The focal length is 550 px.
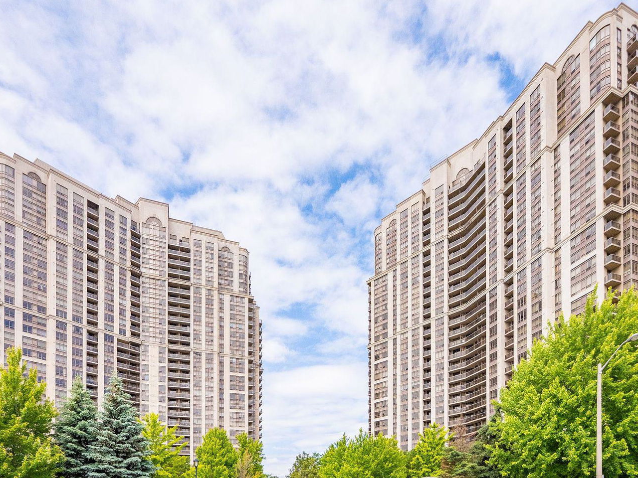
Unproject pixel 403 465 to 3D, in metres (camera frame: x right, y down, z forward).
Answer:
(7.60, 20.43, 49.14)

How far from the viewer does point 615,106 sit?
61353mm

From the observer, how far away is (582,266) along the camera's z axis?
199 ft

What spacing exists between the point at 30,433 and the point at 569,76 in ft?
223

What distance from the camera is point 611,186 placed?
60.1 meters

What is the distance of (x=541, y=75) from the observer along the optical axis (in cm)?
7083

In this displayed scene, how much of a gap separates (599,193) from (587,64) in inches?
661

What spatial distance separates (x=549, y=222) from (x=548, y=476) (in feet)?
152

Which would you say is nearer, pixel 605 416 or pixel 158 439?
pixel 605 416

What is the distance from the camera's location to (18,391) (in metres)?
30.1

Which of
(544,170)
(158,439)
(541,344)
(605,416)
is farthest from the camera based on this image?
(544,170)

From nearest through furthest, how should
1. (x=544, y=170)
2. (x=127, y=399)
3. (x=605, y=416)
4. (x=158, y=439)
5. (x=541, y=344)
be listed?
(x=605, y=416), (x=541, y=344), (x=127, y=399), (x=158, y=439), (x=544, y=170)

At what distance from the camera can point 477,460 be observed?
153 feet

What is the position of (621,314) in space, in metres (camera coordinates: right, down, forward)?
(16.01, 3.99, 28.46)

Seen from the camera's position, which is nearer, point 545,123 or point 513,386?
point 513,386

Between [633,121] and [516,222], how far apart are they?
2064 centimetres

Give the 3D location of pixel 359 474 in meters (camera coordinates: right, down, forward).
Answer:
(3.31, 19.17, 44.59)

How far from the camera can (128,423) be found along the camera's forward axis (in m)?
36.0

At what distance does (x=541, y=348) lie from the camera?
30.2 m

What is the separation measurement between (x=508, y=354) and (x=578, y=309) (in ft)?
62.6

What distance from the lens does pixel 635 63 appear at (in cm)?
6218

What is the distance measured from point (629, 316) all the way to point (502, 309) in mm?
51646

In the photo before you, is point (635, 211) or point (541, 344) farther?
point (635, 211)
